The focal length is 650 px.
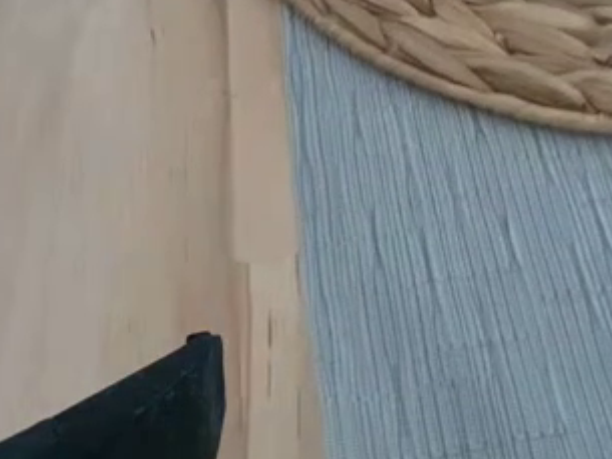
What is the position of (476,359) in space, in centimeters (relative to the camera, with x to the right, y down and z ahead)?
(5.3, 4.0, 19.6)

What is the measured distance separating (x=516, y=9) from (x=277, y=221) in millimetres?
127

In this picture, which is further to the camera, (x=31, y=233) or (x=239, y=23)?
(x=239, y=23)

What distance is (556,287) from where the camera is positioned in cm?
20.4

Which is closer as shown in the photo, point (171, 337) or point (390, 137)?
point (171, 337)

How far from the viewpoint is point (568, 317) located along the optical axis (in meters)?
0.20

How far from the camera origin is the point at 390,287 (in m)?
0.21

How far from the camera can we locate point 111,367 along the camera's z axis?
211 mm

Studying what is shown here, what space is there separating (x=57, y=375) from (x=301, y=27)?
164 millimetres

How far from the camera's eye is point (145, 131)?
25.9cm

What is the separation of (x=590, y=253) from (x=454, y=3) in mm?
116

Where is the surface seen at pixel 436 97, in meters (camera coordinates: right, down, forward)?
(0.051, -0.051, 0.249)

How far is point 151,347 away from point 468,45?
0.518ft

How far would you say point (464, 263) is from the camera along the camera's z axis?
21.3cm

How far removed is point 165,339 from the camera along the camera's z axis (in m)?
0.21

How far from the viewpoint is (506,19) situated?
249 mm

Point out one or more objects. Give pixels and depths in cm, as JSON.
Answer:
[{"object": "grey placemat", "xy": [552, 345], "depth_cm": 19.5}]

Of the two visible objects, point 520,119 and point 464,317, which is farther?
point 520,119
